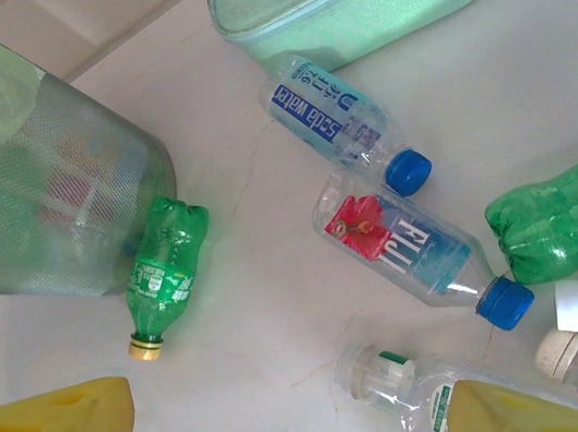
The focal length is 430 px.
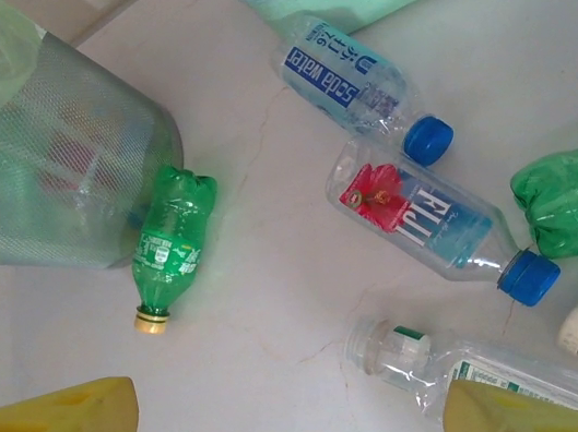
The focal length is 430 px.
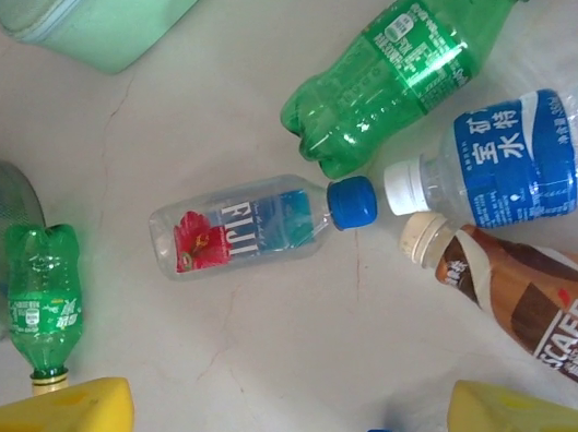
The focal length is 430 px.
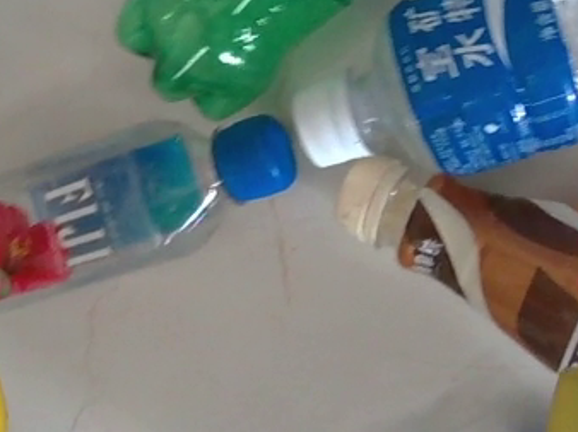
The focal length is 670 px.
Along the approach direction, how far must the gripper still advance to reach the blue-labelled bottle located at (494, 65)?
11.4 centimetres
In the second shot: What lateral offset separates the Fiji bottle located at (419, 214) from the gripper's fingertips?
right 8.3 centimetres
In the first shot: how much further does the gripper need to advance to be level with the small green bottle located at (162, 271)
27.7 centimetres
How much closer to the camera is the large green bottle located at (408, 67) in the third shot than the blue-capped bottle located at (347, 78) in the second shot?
9.2 centimetres
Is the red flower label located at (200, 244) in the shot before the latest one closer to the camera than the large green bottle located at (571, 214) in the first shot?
no
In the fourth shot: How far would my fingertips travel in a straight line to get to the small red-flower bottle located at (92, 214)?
17.8 centimetres
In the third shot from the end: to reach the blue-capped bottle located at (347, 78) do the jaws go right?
yes
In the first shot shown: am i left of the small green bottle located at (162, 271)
no
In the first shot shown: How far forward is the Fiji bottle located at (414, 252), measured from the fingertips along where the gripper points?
18.4 centimetres
